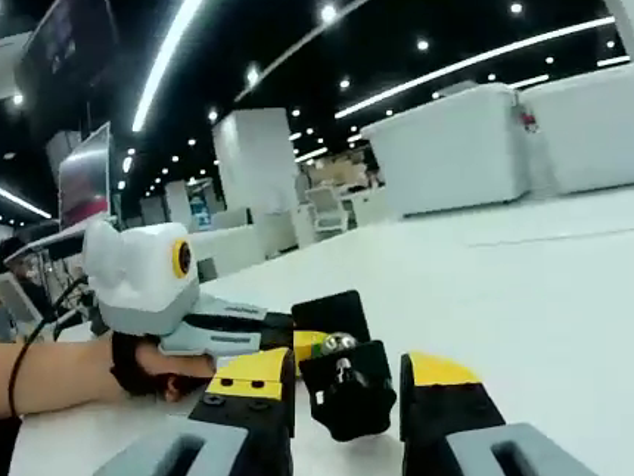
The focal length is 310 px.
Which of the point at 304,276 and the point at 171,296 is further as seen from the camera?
the point at 304,276

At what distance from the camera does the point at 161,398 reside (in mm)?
210

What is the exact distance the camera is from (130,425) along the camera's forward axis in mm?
173

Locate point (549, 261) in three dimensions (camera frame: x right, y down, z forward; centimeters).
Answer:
(24.5, 3.3, 26.6)

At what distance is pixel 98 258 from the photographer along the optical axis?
6.86 inches

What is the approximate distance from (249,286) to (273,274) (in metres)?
0.057

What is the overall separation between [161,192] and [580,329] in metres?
5.473

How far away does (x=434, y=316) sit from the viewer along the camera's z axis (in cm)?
25.6

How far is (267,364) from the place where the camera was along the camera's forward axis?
9.7 centimetres

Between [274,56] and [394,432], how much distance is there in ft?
12.981

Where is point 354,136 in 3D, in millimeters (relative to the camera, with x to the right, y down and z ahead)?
(578, -1591, 4682)

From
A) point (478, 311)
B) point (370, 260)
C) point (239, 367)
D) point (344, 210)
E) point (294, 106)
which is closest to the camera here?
point (239, 367)

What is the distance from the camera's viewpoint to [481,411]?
2.53 inches

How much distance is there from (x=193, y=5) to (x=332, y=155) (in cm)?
335.1

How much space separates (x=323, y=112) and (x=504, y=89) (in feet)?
14.729

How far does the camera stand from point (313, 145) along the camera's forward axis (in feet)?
15.760

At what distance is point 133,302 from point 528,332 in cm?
27.2

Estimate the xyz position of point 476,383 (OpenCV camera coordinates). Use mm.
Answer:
(46, 45, 77)

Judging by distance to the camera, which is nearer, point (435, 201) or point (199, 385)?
point (199, 385)

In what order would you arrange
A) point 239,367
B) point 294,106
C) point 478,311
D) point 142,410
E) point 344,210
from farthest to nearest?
1. point 294,106
2. point 344,210
3. point 478,311
4. point 142,410
5. point 239,367

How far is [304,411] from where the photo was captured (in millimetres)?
175

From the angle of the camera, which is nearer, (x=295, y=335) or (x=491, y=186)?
(x=295, y=335)

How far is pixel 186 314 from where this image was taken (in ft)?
0.734
